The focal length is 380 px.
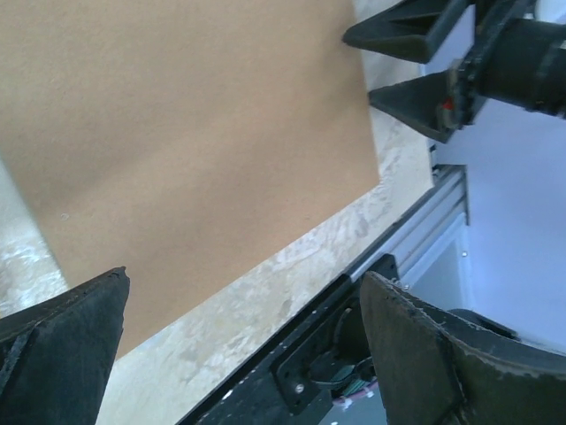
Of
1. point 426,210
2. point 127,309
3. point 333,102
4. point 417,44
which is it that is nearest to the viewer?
point 127,309

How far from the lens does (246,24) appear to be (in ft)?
0.897

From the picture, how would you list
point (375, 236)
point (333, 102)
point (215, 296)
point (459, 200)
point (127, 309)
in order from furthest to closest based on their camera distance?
point (459, 200) → point (375, 236) → point (333, 102) → point (215, 296) → point (127, 309)

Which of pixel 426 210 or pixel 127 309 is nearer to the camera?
pixel 127 309

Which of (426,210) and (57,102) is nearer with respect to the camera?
(57,102)

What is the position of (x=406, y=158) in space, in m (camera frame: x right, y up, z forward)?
(0.144, 0.063, 0.453)

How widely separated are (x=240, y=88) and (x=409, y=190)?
271mm

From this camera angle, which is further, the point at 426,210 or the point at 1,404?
the point at 426,210

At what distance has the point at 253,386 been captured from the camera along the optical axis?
1.107 feet

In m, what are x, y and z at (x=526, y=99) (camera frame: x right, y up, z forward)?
(0.173, 0.080, 0.278)

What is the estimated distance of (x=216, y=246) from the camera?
0.283m

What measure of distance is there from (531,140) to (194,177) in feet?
1.392

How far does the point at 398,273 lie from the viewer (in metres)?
0.473

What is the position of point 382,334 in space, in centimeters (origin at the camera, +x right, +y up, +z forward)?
(3.1, -3.9, 12.1)

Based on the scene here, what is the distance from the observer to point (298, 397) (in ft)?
1.217

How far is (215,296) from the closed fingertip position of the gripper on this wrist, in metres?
0.153

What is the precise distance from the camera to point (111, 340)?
125 mm

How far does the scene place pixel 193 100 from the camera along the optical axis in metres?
0.253

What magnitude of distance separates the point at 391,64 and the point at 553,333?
1.556 ft

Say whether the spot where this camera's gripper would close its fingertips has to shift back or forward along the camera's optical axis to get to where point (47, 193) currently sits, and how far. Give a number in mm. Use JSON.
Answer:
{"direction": "forward", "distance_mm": 55}

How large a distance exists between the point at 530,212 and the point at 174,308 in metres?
0.481

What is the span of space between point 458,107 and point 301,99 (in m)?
0.123

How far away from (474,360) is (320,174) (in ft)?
0.935

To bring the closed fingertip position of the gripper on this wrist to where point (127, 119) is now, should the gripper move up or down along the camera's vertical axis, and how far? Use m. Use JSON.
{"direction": "up", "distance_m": 0.082}

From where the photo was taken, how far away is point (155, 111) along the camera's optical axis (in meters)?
0.237

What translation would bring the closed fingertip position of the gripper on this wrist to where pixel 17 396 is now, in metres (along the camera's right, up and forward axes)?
(-0.041, -0.013, -0.072)

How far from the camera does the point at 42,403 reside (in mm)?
85
